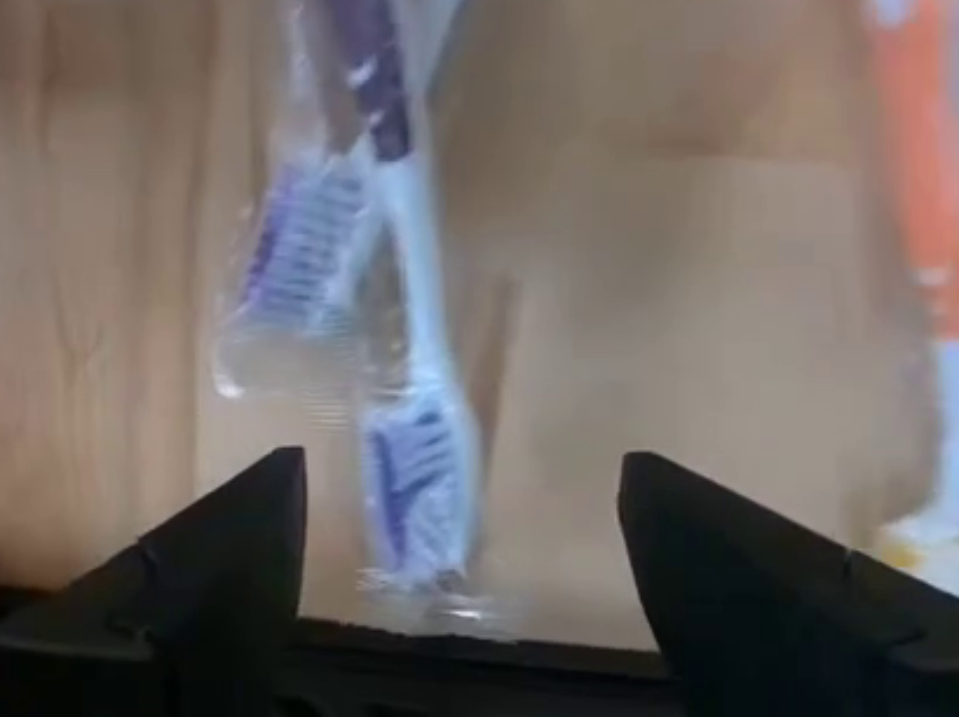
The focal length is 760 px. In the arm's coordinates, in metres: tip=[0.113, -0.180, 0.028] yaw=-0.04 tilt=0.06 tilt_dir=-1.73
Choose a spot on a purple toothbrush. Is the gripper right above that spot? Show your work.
Purple toothbrush: pixel (420, 280)
Spot straight below the gripper: (447, 393)
Error right in the picture ~ -0.006 m
Error up in the picture ~ 0.022 m
Picture right, in the arm's axes = (cos(yaw), sin(yaw)) = (cos(-0.04), sin(-0.04)) = (0.999, -0.040)
Picture up, in the arm's axes = (-sin(yaw), cos(yaw)) = (0.040, 0.999)
Move = error right * picture right + error up * picture up = -0.006 * (0.999, -0.040) + 0.022 * (0.040, 0.999) = (-0.005, 0.022) m
Target = tip + move = (0.113, -0.180) + (-0.005, 0.022) = (0.108, -0.158) m
Length of the move = sqrt((-0.005)**2 + 0.022**2) = 0.023 m
Lined up (within 0.02 m)? 0.023 >= 0.02, so no
